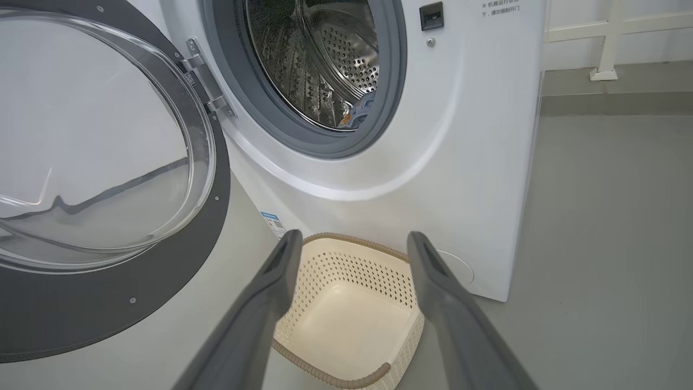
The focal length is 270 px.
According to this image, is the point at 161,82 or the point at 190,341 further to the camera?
the point at 190,341

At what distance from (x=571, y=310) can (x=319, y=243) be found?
441 millimetres

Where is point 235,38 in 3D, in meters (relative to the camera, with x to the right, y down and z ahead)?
(-0.180, -0.254, 0.426)

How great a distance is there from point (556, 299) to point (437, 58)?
1.414ft

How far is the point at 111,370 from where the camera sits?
0.581 metres

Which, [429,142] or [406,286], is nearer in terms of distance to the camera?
[429,142]

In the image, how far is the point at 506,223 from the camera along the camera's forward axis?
1.094 ft

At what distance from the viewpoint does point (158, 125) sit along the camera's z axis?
0.422 metres

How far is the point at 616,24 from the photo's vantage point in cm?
68.2

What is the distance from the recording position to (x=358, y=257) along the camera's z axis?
52.1 cm

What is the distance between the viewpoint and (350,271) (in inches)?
22.22

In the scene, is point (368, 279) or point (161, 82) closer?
point (161, 82)

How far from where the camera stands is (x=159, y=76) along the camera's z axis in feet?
1.347

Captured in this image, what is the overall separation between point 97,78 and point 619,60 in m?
1.279

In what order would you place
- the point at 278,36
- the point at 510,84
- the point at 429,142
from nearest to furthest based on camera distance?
the point at 510,84 → the point at 429,142 → the point at 278,36

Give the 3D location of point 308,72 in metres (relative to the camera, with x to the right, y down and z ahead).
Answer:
(-0.087, -0.284, 0.615)

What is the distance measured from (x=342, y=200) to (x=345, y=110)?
25.5cm

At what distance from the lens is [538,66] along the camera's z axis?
0.219 m

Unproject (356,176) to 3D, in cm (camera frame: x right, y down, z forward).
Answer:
(1.8, -2.9, 44.3)

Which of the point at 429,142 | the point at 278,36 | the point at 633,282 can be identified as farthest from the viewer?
the point at 278,36

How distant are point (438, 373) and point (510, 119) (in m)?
0.371

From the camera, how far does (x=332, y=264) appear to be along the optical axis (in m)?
0.572

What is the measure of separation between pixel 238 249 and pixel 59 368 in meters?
0.517
